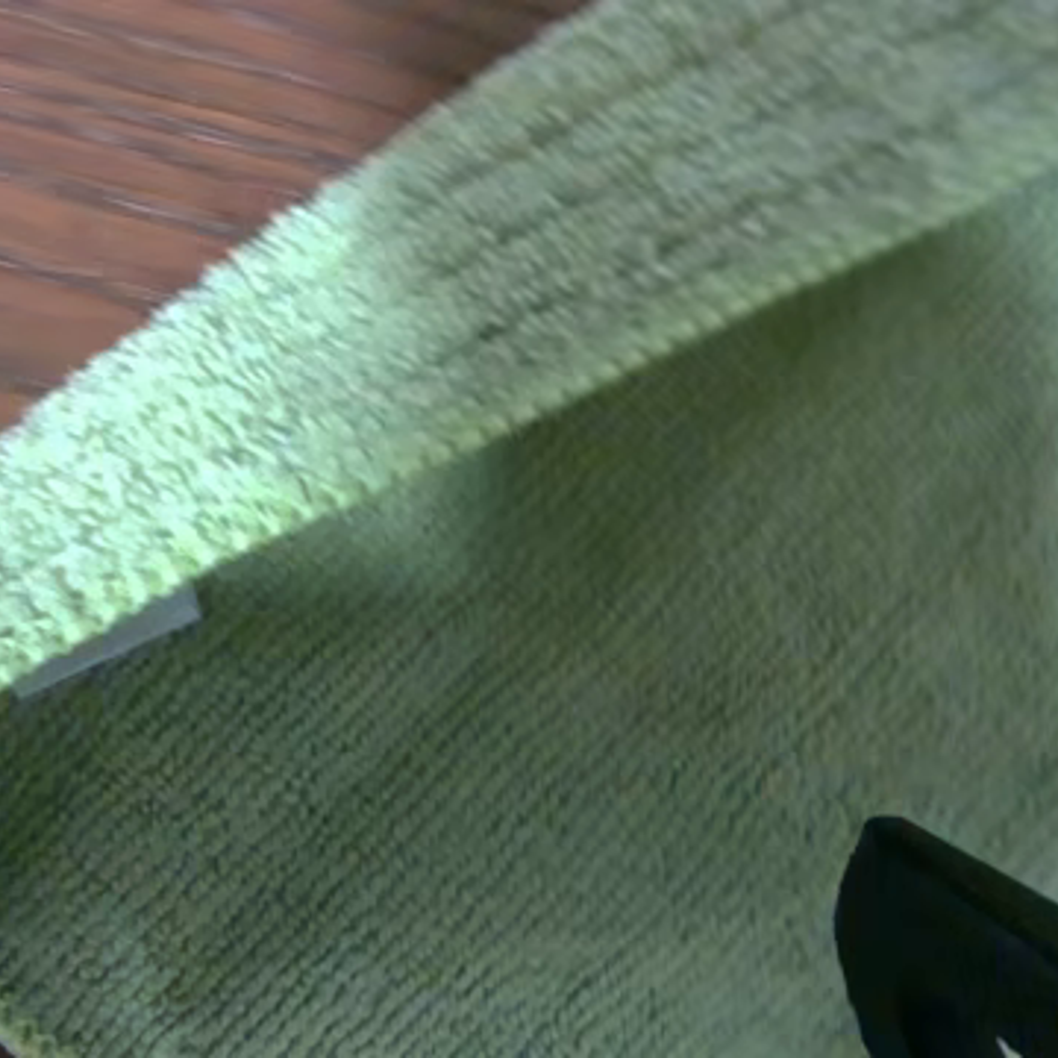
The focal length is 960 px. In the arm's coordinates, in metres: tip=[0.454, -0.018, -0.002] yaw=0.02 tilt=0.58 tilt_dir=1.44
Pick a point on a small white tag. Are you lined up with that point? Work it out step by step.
Small white tag: pixel (171, 612)
Going straight down, the gripper lands at: (378, 854)
Offset right in the picture ≈ -0.022 m
Offset up in the picture ≈ 0.025 m
Picture right, in the arm's axes = (cos(yaw), sin(yaw)) = (cos(0.02), sin(0.02)) = (1.000, 0.020)
Picture up, in the arm's axes = (-sin(yaw), cos(yaw)) = (-0.020, 1.000)
Move = offset right × picture right + offset up × picture up = -0.022 × (1.000, 0.020) + 0.025 × (-0.020, 1.000) = (-0.022, 0.025) m
Goal = tip + move = (0.454, -0.018) + (-0.022, 0.025) = (0.432, 0.007) m
Distance to move = √((-0.022)² + 0.025²) = 0.033 m
Lined up (within 0.02 m)? 0.033 ≥ 0.02, so no
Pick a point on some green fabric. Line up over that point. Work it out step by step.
Green fabric: pixel (891, 568)
Going straight down, the gripper lands at: (378, 854)
Offset right in the picture ≈ 0.059 m
Offset up in the picture ≈ 0.031 m
Picture right, in the arm's axes = (cos(yaw), sin(yaw)) = (cos(0.02), sin(0.02)) = (1.000, 0.020)
Picture up, in the arm's axes = (-sin(yaw), cos(yaw)) = (-0.020, 1.000)
Move = offset right × picture right + offset up × picture up = 0.059 × (1.000, 0.020) + 0.031 × (-0.020, 1.000) = (0.058, 0.032) m
Goal = tip + move = (0.454, -0.018) + (0.058, 0.032) = (0.512, 0.014) m
Distance to move = √(0.058² + 0.032²) = 0.066 m
Lined up already (within 0.02 m)? 0.066 ≥ 0.02, so no
